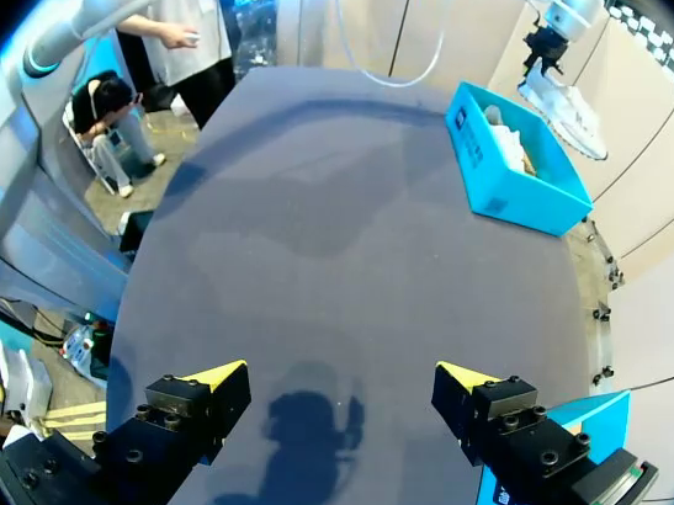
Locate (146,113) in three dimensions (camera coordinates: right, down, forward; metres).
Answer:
(-1.987, -1.495, 1.875)

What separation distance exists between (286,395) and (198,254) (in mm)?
268

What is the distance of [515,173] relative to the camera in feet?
1.198

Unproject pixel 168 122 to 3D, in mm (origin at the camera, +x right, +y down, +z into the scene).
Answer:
(-1514, -1202, 1764)

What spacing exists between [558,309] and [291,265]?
0.553m

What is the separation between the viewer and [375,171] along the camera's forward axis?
0.508m

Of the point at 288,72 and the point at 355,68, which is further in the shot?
the point at 355,68

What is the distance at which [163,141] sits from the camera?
1.634 meters

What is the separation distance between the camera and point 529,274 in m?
0.428

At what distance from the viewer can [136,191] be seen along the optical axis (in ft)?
4.564

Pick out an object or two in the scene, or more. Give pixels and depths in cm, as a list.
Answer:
- desk (338,216): 44.9 cm

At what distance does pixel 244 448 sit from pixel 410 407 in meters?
0.245

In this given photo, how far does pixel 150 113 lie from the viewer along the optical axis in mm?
1867

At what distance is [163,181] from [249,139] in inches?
52.76

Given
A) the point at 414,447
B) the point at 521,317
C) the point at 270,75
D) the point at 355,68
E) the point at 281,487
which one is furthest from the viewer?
the point at 355,68

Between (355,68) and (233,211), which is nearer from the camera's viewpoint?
(233,211)

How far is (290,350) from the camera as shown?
1.113ft

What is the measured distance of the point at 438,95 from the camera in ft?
2.393
